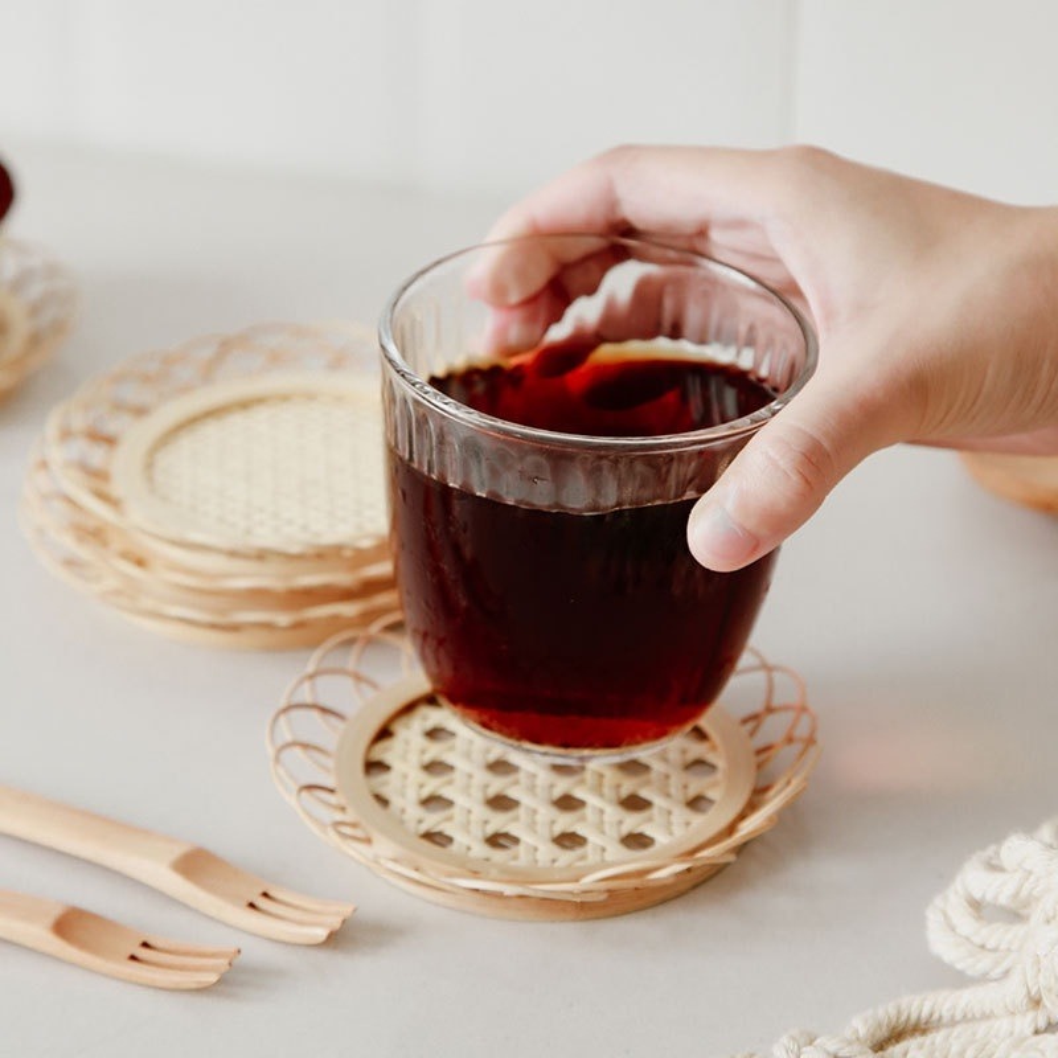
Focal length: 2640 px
Of the lattice woven center at column 536, row 795 and the stack of coaster at column 222, row 488, the shallower in depth is the lattice woven center.
The distance between the lens and the clear glass cup at column 562, row 505 is 0.529 meters.
Looking at the round coaster at column 527, row 799 and the spot at pixel column 919, row 487, the camera sits closer to the round coaster at column 527, row 799.
Seen from the camera, the glass cup rim lies at a depth of 0.517 meters.
The distance from the camera to the dark brown liquid at column 573, row 573 is 0.537 meters.
